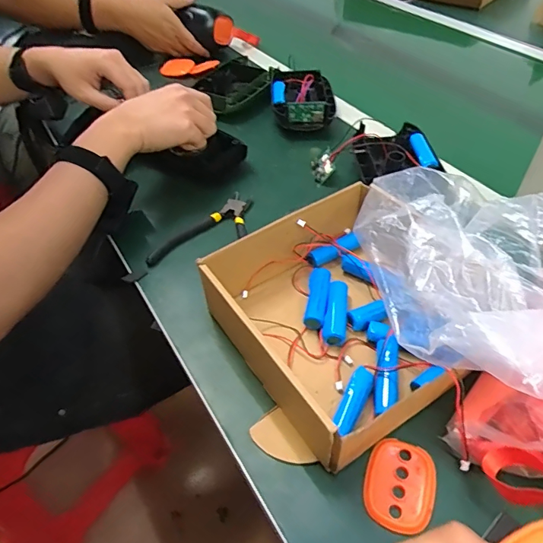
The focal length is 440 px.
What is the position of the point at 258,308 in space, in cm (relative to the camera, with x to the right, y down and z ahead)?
(-1.3, 3.7, 44.8)

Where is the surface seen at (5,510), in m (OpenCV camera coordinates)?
(-0.524, 0.472, 0.871)

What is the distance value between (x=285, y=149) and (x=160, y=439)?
0.781 m

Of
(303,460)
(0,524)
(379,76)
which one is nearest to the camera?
(303,460)

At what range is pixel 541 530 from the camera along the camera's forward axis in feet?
0.791

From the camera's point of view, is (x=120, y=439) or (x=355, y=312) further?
(x=120, y=439)

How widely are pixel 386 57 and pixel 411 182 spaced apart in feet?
2.822

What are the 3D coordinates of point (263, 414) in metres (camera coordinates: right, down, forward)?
(-0.007, 0.120, 0.369)

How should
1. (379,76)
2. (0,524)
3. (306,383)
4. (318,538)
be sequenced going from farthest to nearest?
(379,76) → (0,524) → (306,383) → (318,538)

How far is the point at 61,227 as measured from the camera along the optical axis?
1.494 feet

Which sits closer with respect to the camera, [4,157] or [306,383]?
[306,383]

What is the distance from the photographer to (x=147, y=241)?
0.545m

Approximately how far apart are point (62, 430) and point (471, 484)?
56.3cm

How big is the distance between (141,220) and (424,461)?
0.413 m

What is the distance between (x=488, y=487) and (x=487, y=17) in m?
1.174

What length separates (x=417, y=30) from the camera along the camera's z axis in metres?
1.105

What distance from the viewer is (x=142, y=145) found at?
20.05 inches

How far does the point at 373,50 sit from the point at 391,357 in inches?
40.01

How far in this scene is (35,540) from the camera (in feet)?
3.071

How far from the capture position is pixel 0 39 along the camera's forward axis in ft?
3.089

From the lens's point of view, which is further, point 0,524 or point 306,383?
point 0,524

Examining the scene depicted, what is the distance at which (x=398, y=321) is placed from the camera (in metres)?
0.308

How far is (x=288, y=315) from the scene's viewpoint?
449mm
